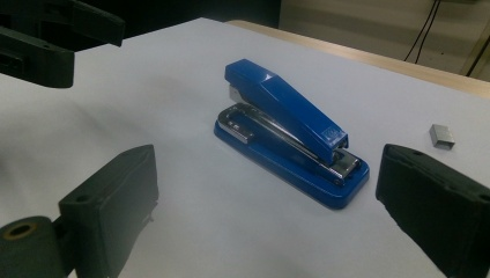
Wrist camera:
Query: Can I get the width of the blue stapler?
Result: 57 mm.
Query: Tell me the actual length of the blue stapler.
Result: 129 mm.
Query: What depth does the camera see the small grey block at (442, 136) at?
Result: 213 mm.
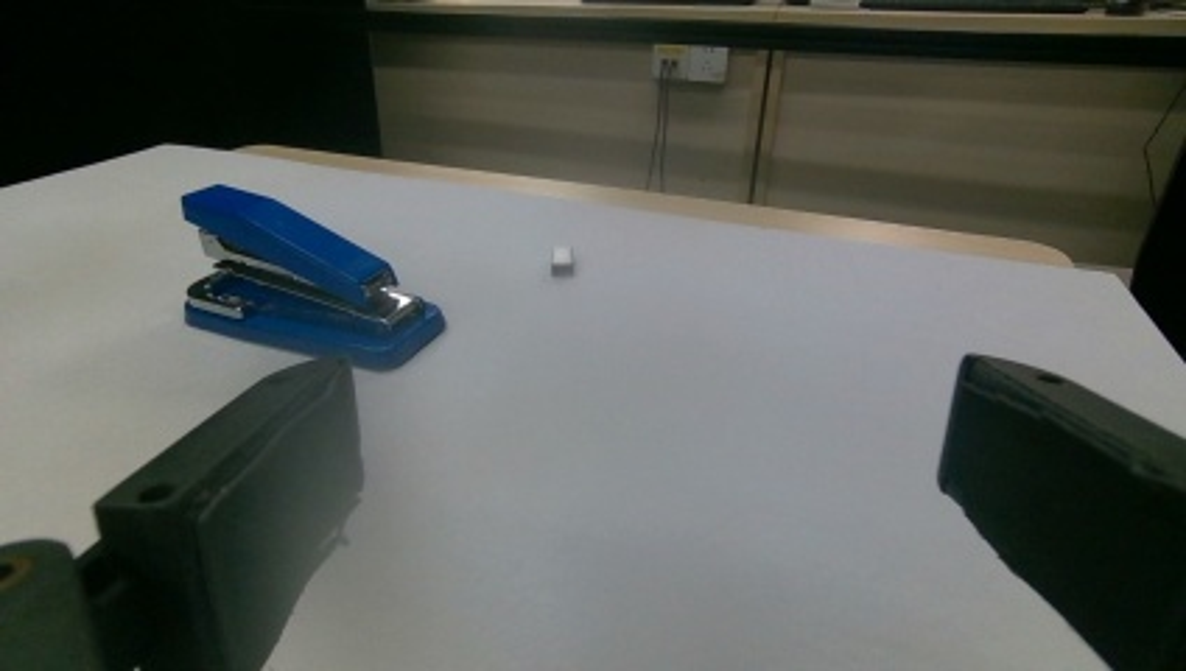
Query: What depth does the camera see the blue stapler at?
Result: 289 mm.
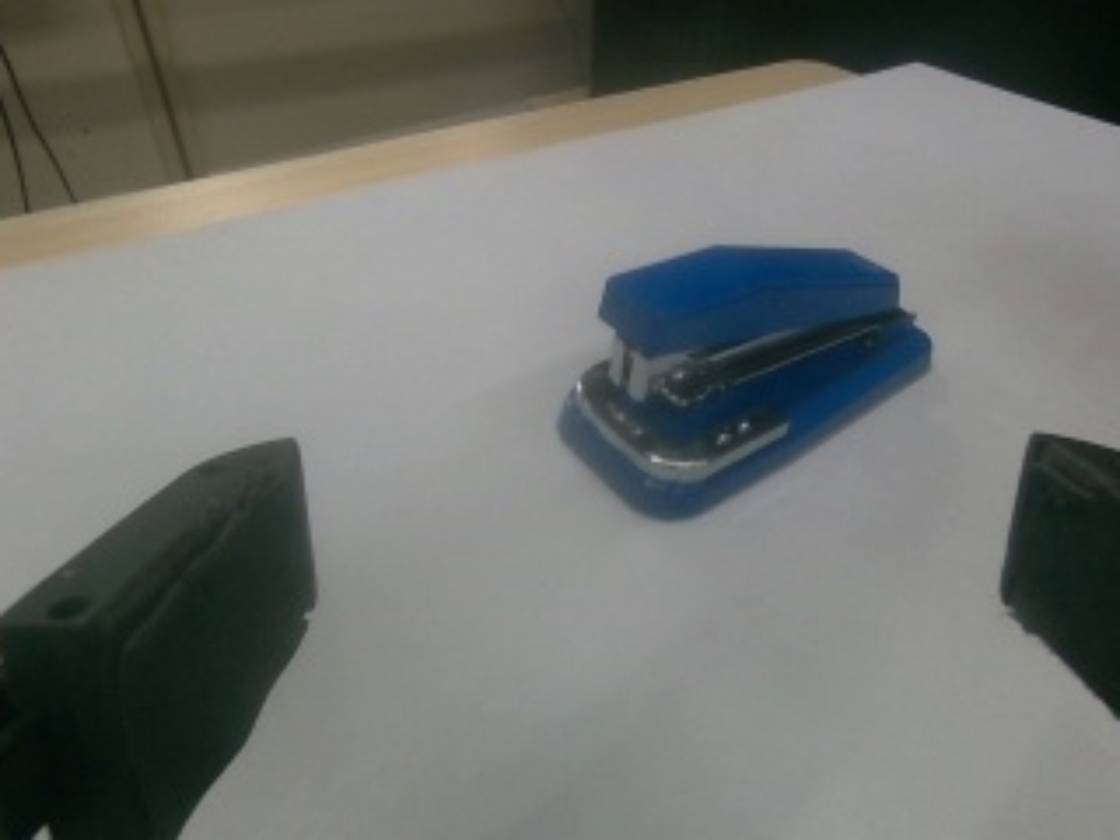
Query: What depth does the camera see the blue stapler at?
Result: 230 mm.
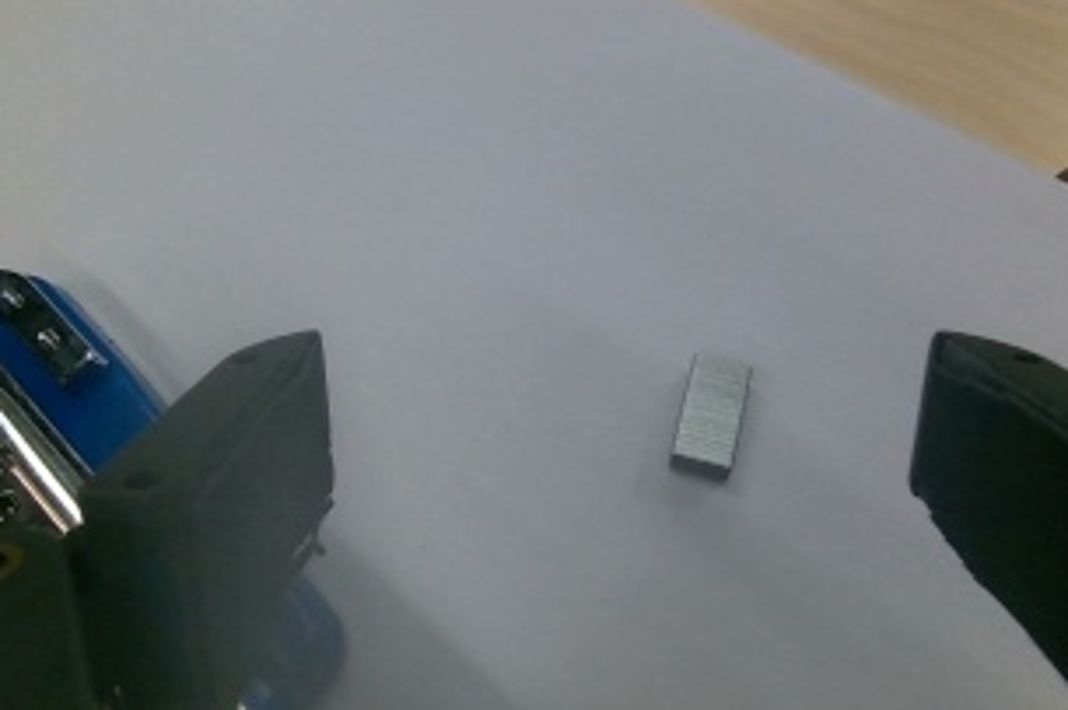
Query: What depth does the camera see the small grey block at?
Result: 156 mm.
